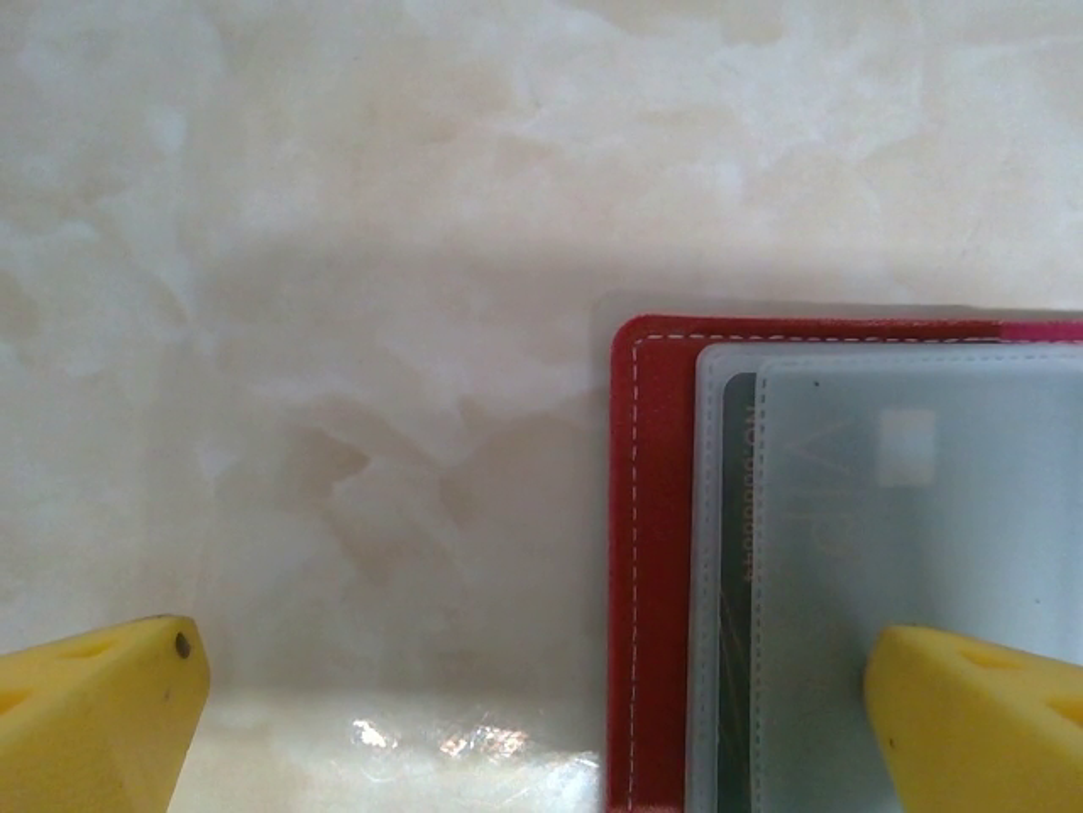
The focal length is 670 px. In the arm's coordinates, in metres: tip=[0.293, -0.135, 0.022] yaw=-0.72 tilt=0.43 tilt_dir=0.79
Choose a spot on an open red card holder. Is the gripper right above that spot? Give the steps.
Open red card holder: at (650, 508)
Where the gripper would land: (533, 628)
Gap right in the image ≈ 0.018 m
Gap up in the image ≈ 0.019 m
Image right, in the arm's axes = (cos(yaw), sin(yaw)) = (cos(-0.72), sin(-0.72)) = (0.752, -0.659)
Image up, in the arm's axes = (-sin(yaw), cos(yaw)) = (0.659, 0.752)
Move = gap right * image right + gap up * image up = 0.018 * (0.752, -0.659) + 0.019 * (0.659, 0.752) = (0.026, 0.002) m
Target = tip + move = (0.293, -0.135) + (0.026, 0.002) = (0.319, -0.133) m
Length of the move = sqrt(0.026^2 + 0.002^2) = 0.026 m
Lined up (within 0.02 m)? 0.026 >= 0.02, so no
